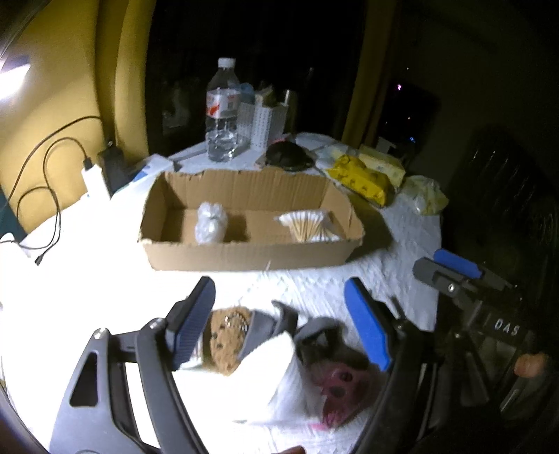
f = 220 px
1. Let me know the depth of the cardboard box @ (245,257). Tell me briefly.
Maybe 22.9 cm.
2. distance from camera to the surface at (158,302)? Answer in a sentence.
It's roughly 20.5 cm from the lens.
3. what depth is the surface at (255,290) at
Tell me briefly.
Around 24.8 cm.
